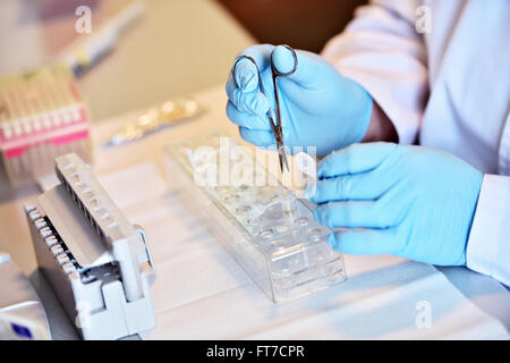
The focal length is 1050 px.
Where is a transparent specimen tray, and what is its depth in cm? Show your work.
Location: (253, 219)
Opposite edges: (173, 144), (325, 287)
Size in the image = sqrt((325 - 173)^2 + (287 - 144)^2) = 209 px
True size ≈ 18.3 cm
Depth = focal length * true size / size in the image = 1050 * 18.3 / 209 = 91.9 cm
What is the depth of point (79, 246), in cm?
86.1
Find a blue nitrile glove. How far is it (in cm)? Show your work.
Location: (397, 202)
Opposite edges: (315, 191), (472, 213)
Size in the image = sqrt((472 - 315)^2 + (213 - 191)^2) = 159 px
True size ≈ 13.3 cm
Depth = focal length * true size / size in the image = 1050 * 13.3 / 159 = 87.8 cm
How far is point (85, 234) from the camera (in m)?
0.87
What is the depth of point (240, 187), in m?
0.96
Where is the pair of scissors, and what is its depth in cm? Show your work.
Location: (277, 98)
Opposite edges: (271, 53), (282, 171)
Size in the image = sqrt((282 - 271)^2 + (171 - 53)^2) = 119 px
True size ≈ 10.5 cm
Depth = focal length * true size / size in the image = 1050 * 10.5 / 119 = 92.6 cm
